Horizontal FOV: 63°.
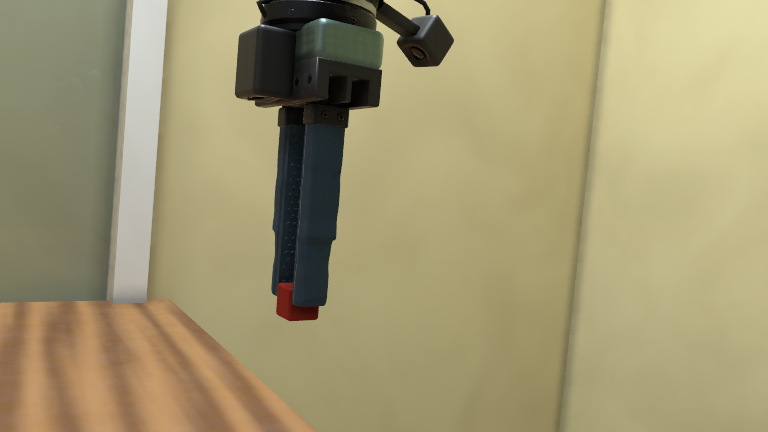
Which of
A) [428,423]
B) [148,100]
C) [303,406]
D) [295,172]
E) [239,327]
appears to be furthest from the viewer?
[428,423]

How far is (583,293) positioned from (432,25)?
1661mm

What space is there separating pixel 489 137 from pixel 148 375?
115.4cm

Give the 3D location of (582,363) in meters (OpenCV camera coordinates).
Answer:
(0.597, 0.443, 1.897)

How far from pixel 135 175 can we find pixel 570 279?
1304 millimetres

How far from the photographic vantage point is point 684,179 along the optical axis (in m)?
1.645

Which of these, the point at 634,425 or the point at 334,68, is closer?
the point at 334,68

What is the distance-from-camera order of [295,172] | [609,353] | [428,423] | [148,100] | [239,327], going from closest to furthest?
1. [295,172]
2. [148,100]
3. [239,327]
4. [428,423]
5. [609,353]

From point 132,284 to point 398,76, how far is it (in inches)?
30.52

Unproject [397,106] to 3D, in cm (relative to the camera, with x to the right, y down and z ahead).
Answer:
(3.3, -26.8, 154.3)

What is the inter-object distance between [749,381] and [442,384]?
2.417ft

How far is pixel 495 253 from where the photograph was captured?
175.4 cm

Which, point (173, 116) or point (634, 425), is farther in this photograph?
point (634, 425)

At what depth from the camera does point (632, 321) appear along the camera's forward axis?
1757 mm

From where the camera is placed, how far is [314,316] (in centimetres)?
35.6

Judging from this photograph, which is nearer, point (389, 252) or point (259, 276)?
point (259, 276)

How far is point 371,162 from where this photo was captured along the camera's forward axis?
152.0 cm

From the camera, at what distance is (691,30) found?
1649mm

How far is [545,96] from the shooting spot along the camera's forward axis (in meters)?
1.796

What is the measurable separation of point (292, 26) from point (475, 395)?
1.589 meters

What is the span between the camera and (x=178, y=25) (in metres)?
1.259

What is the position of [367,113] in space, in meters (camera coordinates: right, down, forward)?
(-0.039, -0.244, 1.501)

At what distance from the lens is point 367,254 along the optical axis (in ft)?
5.048
